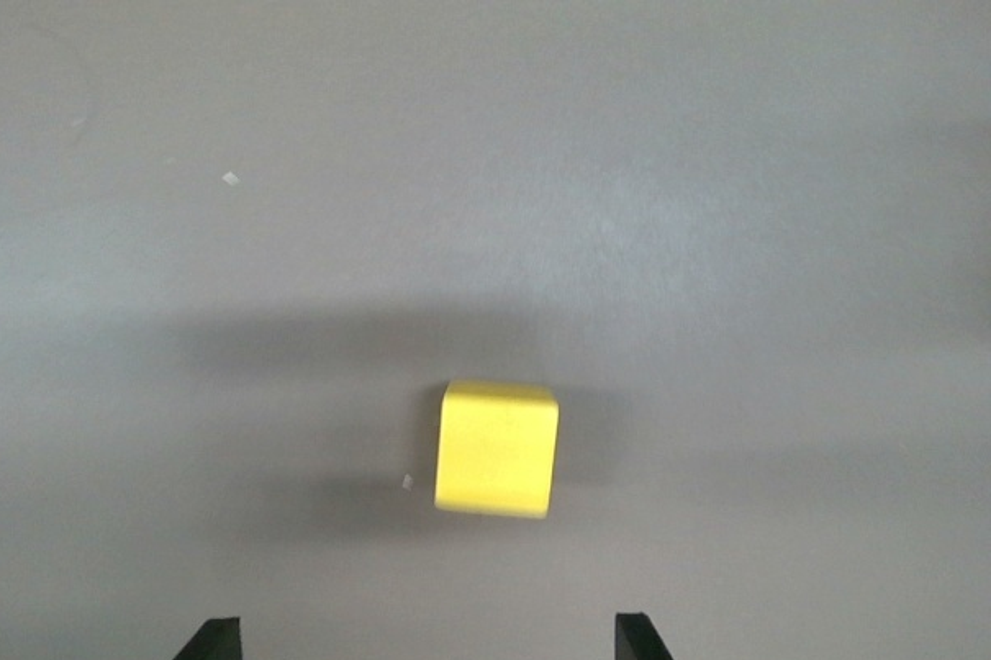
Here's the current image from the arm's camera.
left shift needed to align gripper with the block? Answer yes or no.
no

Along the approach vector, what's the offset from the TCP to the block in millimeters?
119

